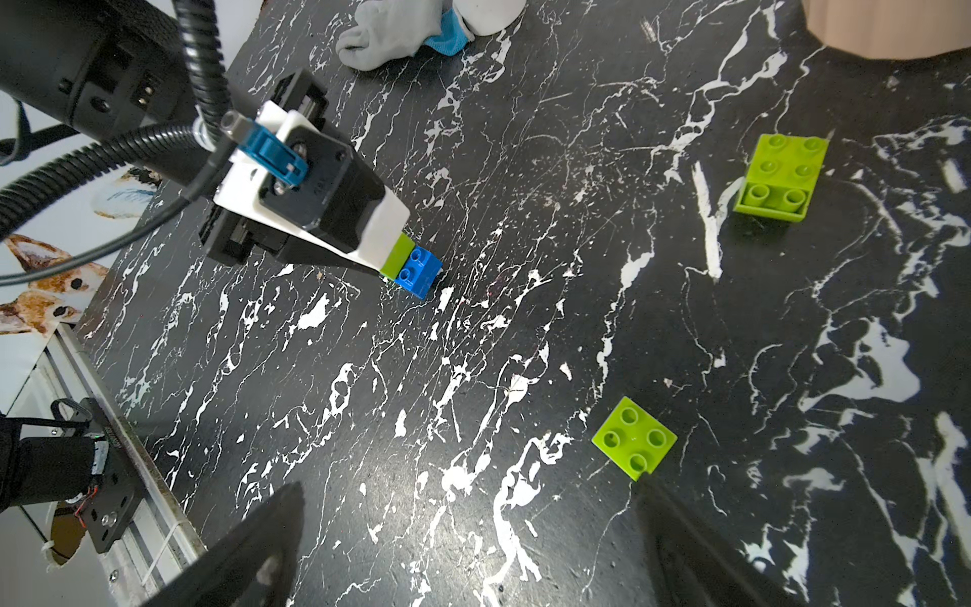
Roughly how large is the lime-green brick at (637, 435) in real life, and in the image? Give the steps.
Actual size ≈ 3.1 cm
Opposite edges: (615, 463), (652, 417)
Size in the image = √((652 − 615)² + (463 − 417)²) = 59 px
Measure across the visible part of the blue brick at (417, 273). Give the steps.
Actual size ≈ 3.2 cm
Opposite edges: (408, 291), (430, 253)
Size in the image = √((430 − 408)² + (291 − 253)²) = 44 px
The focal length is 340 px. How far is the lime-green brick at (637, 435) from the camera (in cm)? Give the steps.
Depth = focal length × actual size ÷ size in the image = 340 × 3.1 ÷ 59 = 17.9 cm
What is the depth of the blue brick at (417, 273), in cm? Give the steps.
Depth = focal length × actual size ÷ size in the image = 340 × 3.2 ÷ 44 = 24.7 cm
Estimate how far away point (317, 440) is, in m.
0.297
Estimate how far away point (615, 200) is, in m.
0.252
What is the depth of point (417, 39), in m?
0.357
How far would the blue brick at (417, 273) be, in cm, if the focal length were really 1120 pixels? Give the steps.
Depth = focal length × actual size ÷ size in the image = 1120 × 3.2 ÷ 44 = 81.5 cm
